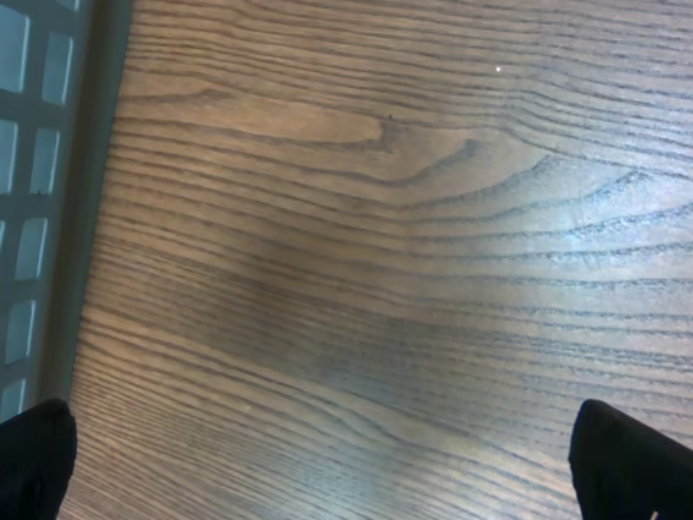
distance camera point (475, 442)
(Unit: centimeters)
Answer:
Close to 20.5 centimeters.
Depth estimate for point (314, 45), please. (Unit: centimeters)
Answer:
Roughly 20.3 centimeters from the viewpoint.
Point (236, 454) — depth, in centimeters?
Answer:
Estimated at 23.0 centimeters.
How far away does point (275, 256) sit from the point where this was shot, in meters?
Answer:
It's about 0.216 meters away.
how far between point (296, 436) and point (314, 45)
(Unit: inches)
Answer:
My estimate is 7.0 inches.
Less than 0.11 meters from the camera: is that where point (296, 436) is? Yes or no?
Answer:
No
